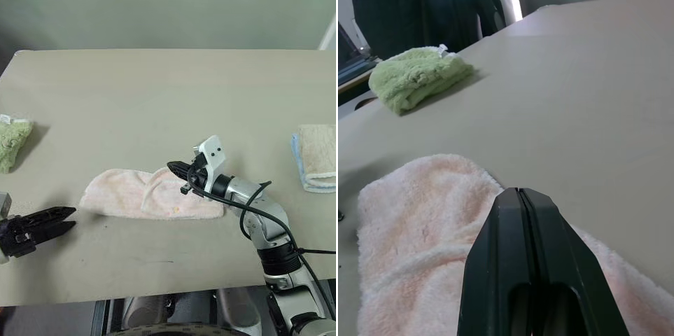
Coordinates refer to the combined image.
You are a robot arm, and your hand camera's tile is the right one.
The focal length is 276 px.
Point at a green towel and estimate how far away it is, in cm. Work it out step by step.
Pixel: (419, 78)
Edge pixels: (377, 96), (453, 53)
Apparent size = √((453 - 377)² + (96 - 53)²) = 87 px
Actual size ≈ 13.8 cm
Depth = focal length × actual size / apparent size = 276 × 13.8 / 87 = 43.8 cm
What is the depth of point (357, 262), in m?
0.207
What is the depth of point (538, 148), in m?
0.239
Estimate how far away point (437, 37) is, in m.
0.815
